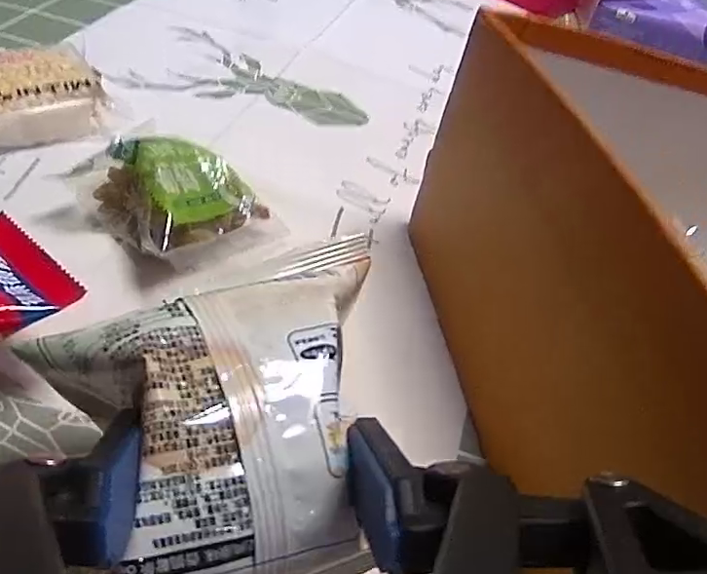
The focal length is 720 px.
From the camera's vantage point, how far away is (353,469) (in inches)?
5.29

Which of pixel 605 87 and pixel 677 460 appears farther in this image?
pixel 605 87

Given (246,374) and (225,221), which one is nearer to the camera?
(246,374)

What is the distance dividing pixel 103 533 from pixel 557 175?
0.593 feet

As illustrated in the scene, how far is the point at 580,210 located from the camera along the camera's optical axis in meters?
0.212

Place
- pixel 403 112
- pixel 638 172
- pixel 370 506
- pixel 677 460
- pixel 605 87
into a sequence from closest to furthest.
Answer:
pixel 370 506 < pixel 677 460 < pixel 605 87 < pixel 638 172 < pixel 403 112

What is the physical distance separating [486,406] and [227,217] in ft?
0.413

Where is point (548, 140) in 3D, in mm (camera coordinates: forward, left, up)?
(232, -65, 47)

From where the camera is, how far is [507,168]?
0.259 meters

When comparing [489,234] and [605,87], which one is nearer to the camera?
[489,234]

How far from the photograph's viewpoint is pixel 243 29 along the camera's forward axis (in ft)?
1.644

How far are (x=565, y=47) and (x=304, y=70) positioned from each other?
0.693 ft

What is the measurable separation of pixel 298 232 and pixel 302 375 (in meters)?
0.196

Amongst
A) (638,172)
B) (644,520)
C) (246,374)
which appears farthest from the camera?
(638,172)

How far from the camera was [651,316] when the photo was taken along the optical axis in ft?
0.586

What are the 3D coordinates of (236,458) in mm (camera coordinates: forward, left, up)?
(129, 21, -31)

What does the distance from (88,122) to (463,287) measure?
0.200 metres

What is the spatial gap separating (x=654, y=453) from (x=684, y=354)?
0.026 meters

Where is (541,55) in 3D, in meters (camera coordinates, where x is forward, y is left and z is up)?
(0.305, -0.085, 0.101)

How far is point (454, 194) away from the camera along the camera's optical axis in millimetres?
303

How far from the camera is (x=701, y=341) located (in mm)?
159

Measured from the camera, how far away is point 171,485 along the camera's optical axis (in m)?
0.124

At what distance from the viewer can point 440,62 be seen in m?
0.540
